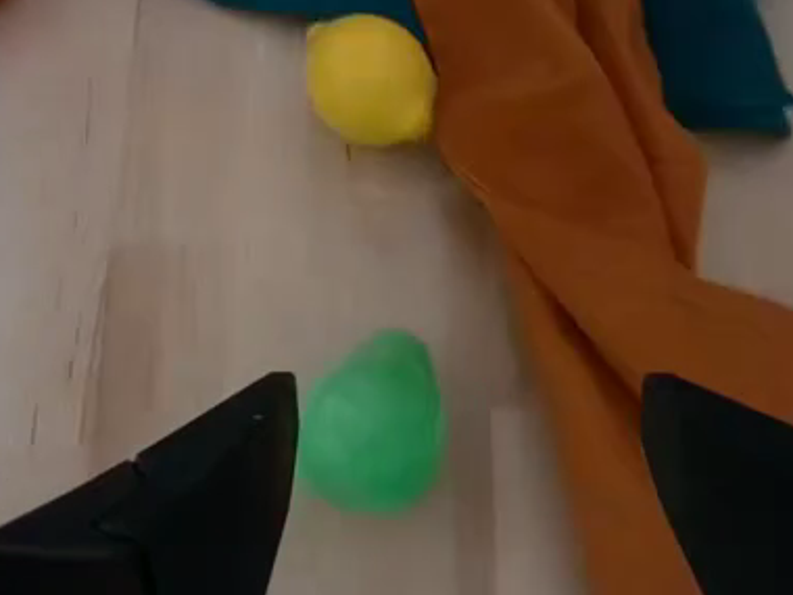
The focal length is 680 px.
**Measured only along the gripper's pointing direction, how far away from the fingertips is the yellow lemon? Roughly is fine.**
14 cm

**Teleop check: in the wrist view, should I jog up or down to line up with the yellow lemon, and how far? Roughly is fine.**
5 cm up

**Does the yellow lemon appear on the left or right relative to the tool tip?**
Left

